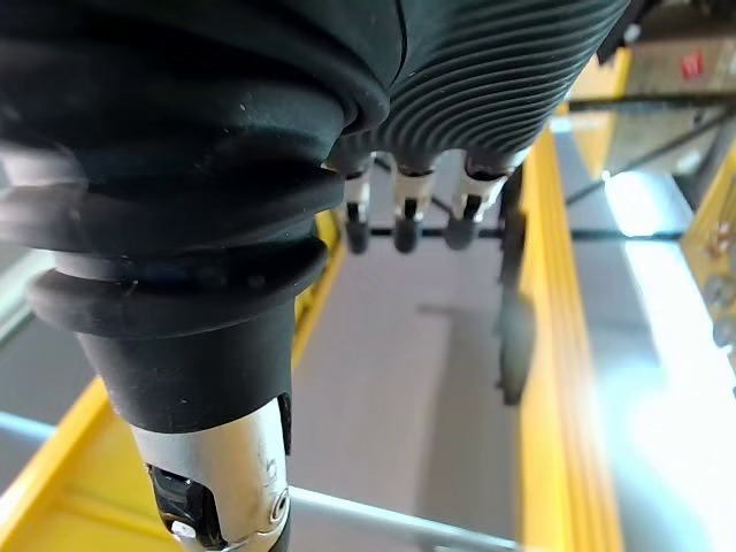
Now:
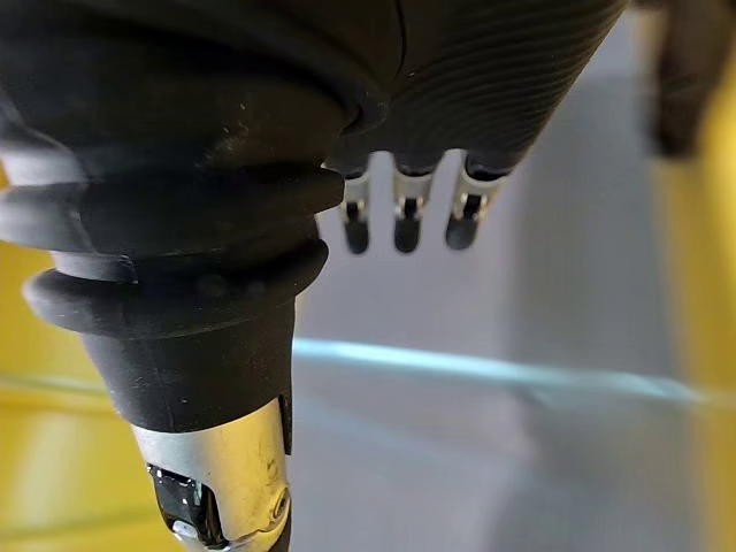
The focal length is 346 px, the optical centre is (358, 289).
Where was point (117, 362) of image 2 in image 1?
on the gripper
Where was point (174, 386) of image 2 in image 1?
on the gripper
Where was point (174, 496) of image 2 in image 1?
on the gripper
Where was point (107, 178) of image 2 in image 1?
on the gripper
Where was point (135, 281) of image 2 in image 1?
on the gripper
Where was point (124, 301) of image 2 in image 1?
on the gripper
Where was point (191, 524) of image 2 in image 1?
on the gripper
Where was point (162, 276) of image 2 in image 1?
on the gripper
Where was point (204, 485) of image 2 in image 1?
moved
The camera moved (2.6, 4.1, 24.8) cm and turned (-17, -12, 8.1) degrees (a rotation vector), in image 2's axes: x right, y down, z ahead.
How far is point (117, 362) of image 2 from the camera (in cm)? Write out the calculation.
In image 1: it moves with the camera, so can't triangulate
Estimated depth ≈ 7.0 cm
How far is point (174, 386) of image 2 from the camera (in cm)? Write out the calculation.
In image 1: it moves with the camera, so can't triangulate
Estimated depth ≈ 7.3 cm
